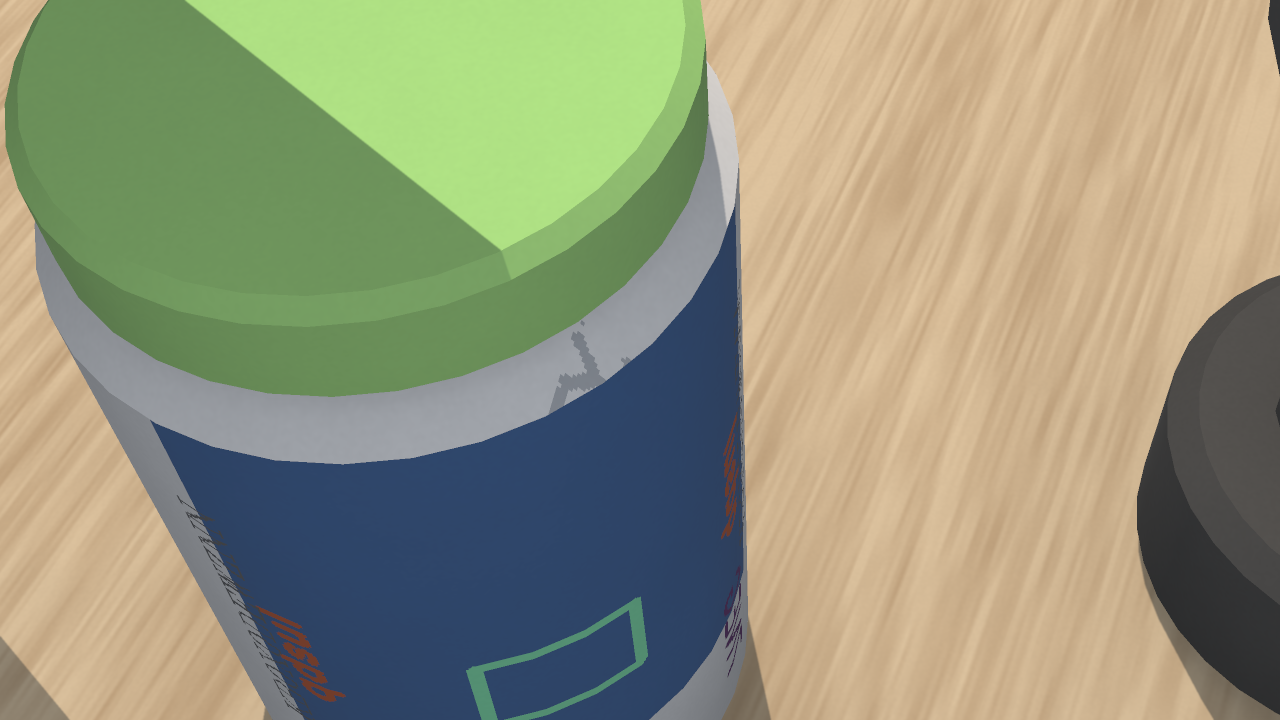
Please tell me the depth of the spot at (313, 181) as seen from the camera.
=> 162 millimetres.
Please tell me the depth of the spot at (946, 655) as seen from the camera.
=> 273 millimetres.
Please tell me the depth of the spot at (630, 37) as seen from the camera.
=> 171 millimetres.
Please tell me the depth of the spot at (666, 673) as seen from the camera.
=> 229 millimetres.
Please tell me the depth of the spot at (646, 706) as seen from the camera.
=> 230 millimetres.
